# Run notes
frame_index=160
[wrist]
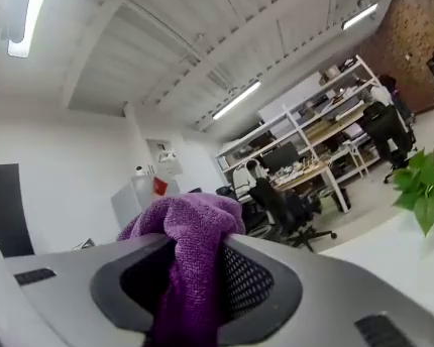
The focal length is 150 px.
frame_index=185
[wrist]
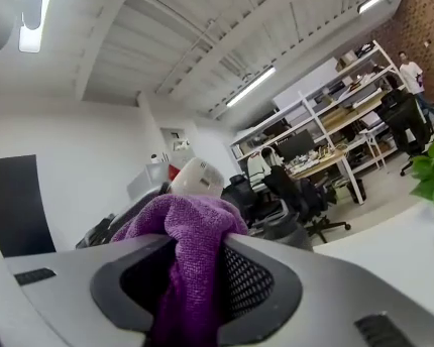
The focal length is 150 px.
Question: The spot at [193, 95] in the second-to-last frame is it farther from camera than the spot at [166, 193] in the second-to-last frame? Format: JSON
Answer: {"answer": true}

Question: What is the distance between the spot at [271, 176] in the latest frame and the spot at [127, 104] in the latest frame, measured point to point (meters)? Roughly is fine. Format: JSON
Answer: {"answer_m": 2.3}

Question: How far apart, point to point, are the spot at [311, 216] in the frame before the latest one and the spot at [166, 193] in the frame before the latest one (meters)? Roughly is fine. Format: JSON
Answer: {"answer_m": 1.5}

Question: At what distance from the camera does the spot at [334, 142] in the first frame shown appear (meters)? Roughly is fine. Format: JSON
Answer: {"answer_m": 3.0}

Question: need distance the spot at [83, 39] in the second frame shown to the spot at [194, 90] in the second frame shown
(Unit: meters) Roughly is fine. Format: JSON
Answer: {"answer_m": 2.1}

